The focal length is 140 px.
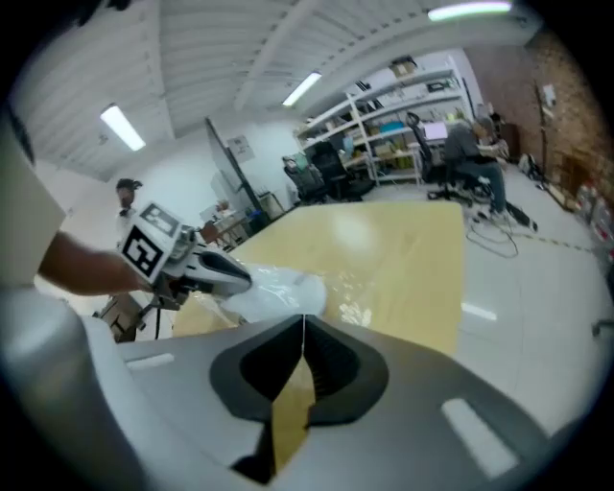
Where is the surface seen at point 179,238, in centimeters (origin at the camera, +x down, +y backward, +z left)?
(-0.8, -16.3, 17.4)

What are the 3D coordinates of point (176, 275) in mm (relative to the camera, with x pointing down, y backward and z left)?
(39, -140, 159)

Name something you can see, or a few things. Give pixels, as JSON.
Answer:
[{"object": "bagged slipper", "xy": [284, 288]}]

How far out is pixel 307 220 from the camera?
488mm

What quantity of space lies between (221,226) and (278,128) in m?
2.998

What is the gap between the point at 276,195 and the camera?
337.0 centimetres

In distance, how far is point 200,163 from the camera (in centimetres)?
235.8

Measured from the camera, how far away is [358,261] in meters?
0.228

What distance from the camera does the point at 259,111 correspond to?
2733 mm

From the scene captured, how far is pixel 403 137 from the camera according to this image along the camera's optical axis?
2.850 m

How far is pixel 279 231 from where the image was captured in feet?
1.638

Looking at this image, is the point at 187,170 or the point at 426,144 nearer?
the point at 426,144

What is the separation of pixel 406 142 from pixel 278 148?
3333 mm

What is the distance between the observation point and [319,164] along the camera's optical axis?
1750 mm

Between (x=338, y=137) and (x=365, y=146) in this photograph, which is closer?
(x=338, y=137)

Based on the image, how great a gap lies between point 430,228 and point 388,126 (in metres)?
3.032

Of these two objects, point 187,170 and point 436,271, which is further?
point 187,170

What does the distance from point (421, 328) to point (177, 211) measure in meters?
3.476
